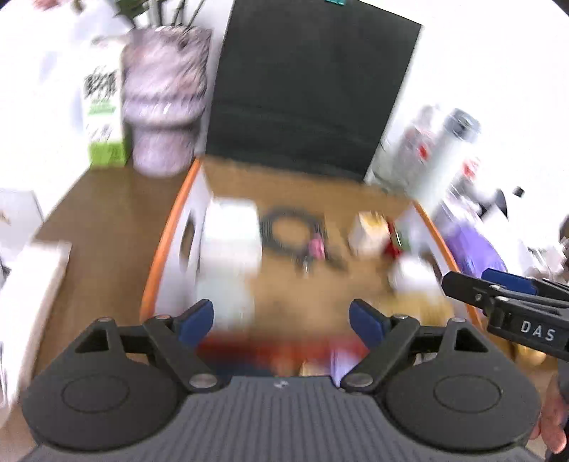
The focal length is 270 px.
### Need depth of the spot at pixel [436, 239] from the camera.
31 cm or so.

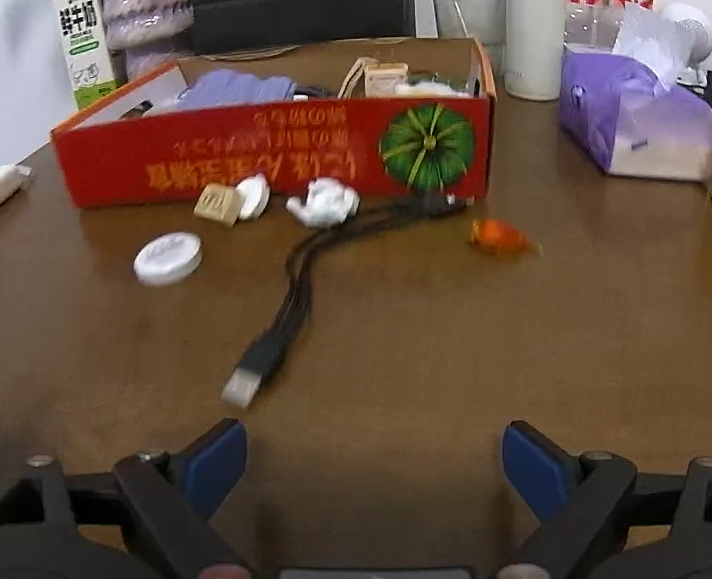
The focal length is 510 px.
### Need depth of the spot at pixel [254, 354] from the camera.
21 cm or so.

